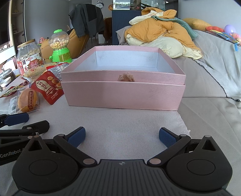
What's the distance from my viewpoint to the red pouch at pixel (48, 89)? It's roughly 7.8 inches from the lens.
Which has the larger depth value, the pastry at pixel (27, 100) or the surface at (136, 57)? Farther: the surface at (136, 57)
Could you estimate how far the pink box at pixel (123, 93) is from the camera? It's about 6.5 inches away.
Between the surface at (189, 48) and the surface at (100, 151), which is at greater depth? The farther one is the surface at (189, 48).
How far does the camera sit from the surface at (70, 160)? Estimated at 2.1 inches.
